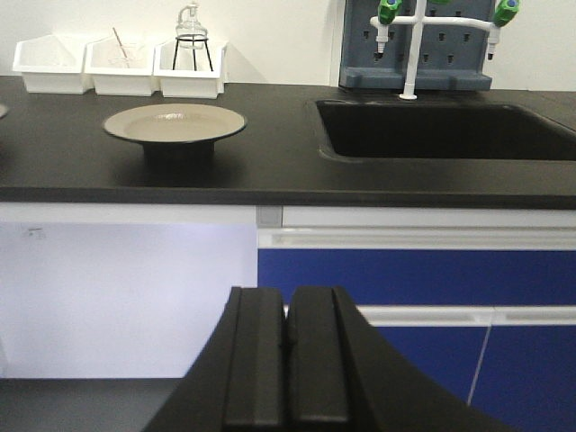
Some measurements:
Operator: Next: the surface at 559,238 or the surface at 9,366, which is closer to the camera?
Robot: the surface at 559,238
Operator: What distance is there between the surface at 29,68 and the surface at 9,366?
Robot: approx. 79.2 cm
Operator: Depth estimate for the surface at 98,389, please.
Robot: approx. 124.4 cm
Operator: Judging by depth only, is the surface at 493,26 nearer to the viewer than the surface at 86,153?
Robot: no
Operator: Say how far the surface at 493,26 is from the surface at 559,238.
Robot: approx. 49.5 cm
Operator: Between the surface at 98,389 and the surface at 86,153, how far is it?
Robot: approx. 81.2 cm
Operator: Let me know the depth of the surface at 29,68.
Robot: approx. 104.4 cm
